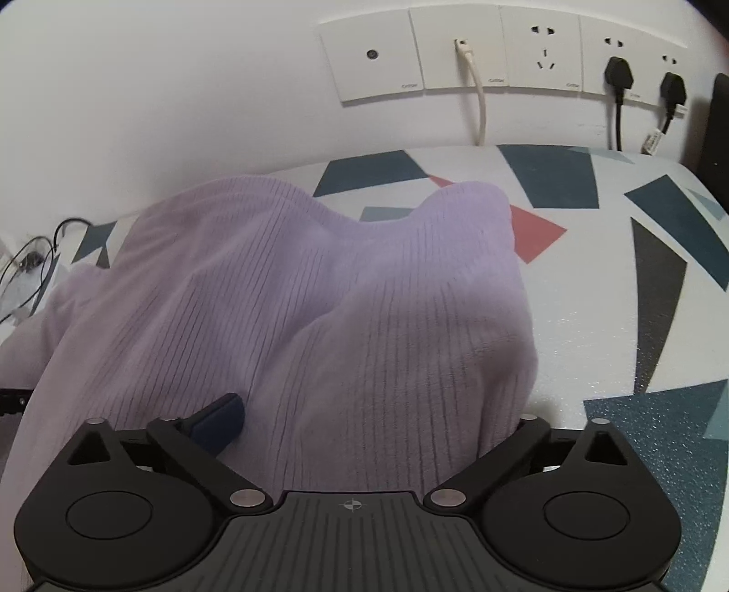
Question: Compute the depth difference, the point at (389, 66) minus the table at (592, 296). (in cm) Tell me briefly.
Answer: 8.9 cm, approximately.

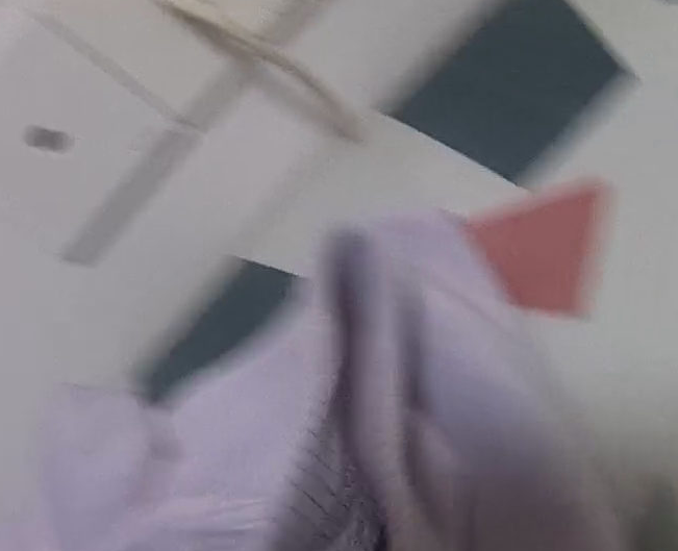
Question: Compute the depth difference, the point at (154, 67) minus the point at (650, 334). (in cm) Tell me briefly.
Answer: 13.1 cm, approximately.

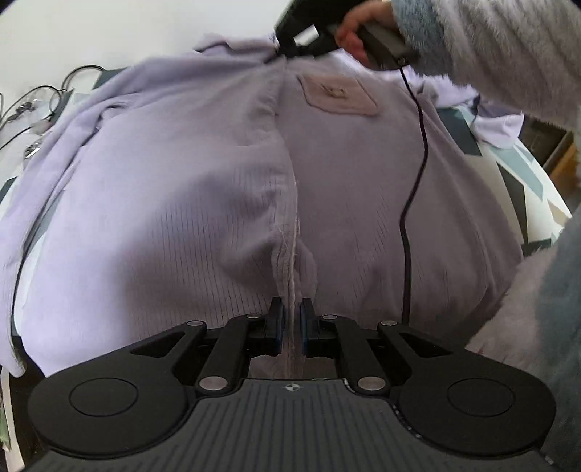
Question: Compute the depth difference, the point at (403, 108) minus the point at (477, 235). (in cm) Tell me briefly.
Answer: 10.4 cm, approximately.

